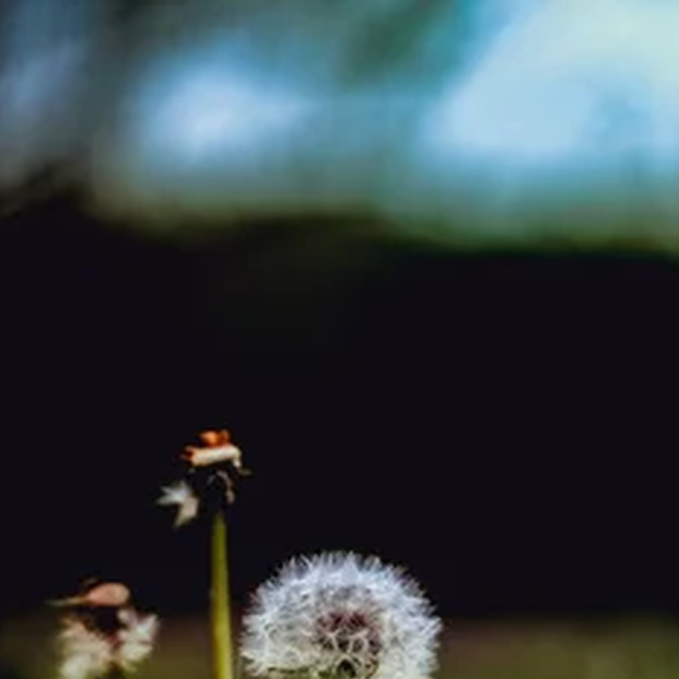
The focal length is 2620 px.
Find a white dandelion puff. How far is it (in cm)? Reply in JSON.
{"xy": [342, 630], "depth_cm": 65.6}
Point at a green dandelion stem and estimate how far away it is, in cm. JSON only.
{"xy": [222, 642], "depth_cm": 51.6}
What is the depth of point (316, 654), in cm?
63.9
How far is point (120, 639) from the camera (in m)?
0.593
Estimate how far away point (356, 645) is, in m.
0.647
